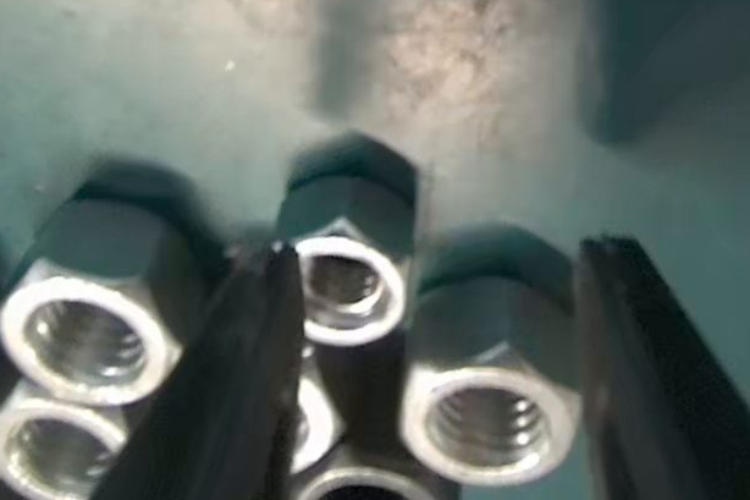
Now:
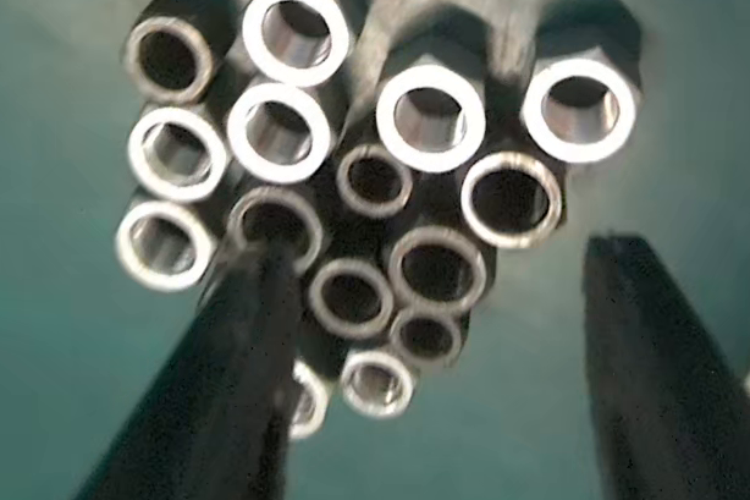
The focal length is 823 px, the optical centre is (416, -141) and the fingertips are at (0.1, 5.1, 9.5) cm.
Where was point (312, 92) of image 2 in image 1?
[111, 413]
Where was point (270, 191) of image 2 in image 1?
out of view
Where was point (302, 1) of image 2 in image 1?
[91, 302]
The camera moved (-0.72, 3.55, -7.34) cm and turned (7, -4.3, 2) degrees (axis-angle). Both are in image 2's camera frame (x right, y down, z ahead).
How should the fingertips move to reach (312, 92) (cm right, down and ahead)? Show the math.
In image 1: (111, 413)
Lens distortion: small
Without the rotation = (111, 413) rotated by (-7, 4.3, -2) degrees = (176, 566)
Disparity in y = 566 - 92 = 474 px
Pixels from centre = 566 - (-141) = 707 px
Depth = (focal length * move down - pixels from centre * move ahead) / disparity = (823 * 3.55 - 707 * (-7.34)) / 474 = (2921.65 - (-5189.38)) / 474 = 8111.03 / 474 = 17.1 cm
Right of the camera ≈ -2.2 cm
Down from the camera ≈ 4.5 cm
Offset = (right, down, depth) - fingertips = (-2.2, 4.5, 17.1) - (0.1, 5.1, 9.5) = (-2.3, -0.6, 7.6) cm
Would the fingertips close on that exact spot? no
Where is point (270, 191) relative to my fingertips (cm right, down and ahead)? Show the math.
In image 1: out of view, so can't triangulate
Depth by eye ≈ 18.2 cm
Right of the camera ≈ -3.2 cm
Down from the camera ≈ 6.9 cm
Offset = (right, down, depth) - fingertips = (-3.2, 6.9, 18.2) - (0.1, 5.1, 9.5) = (-3.3, 1.8, 8.7) cm
Would the fingertips close on that exact spot? no
